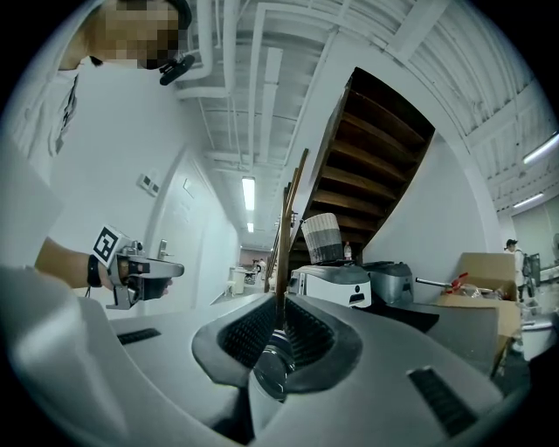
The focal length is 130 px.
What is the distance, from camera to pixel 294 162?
1.62m

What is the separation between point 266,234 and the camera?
417.1 centimetres

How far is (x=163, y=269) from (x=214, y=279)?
275.3 centimetres

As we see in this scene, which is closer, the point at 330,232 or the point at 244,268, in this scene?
the point at 330,232

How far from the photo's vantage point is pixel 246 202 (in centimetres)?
264.7

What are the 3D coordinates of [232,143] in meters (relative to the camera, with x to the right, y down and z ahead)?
(-0.608, -1.102, 1.504)

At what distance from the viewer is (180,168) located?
41.70 inches

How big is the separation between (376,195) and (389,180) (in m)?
0.26

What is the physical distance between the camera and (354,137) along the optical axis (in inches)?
40.11

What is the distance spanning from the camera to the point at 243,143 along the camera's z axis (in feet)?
4.91

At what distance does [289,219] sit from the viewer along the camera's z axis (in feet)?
6.67

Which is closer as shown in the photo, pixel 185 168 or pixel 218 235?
pixel 185 168

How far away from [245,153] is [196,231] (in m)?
1.24

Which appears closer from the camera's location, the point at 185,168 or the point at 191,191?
the point at 185,168

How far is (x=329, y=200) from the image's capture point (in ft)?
4.65

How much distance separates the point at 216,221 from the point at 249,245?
2.02m

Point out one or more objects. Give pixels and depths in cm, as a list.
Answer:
- dark wooden staircase (385, 131): 98.1 cm
- woven basket (325, 237): 111.6 cm

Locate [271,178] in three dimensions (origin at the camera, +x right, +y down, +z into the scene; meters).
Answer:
(-0.146, -0.895, 2.315)
